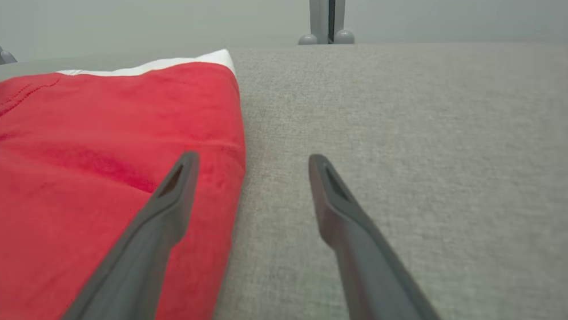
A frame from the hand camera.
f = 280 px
Estimate the camera's range to pixel (201,144). Measure in centimetres. Round it. 14cm.
Of pixel (278,298) and pixel (329,210), which lies nearer to the camera? Pixel (329,210).
Please compare pixel (349,247) and pixel (377,177) and say which is nearer to the camera. Pixel (349,247).
Distance from camera to pixel (471,89) minus distance to pixel (422,216): what is it, in centimetres? Round it. 7cm.
Quick check: how far is pixel (471,89) from pixel (329,210), in centimetres? Round it. 18cm.
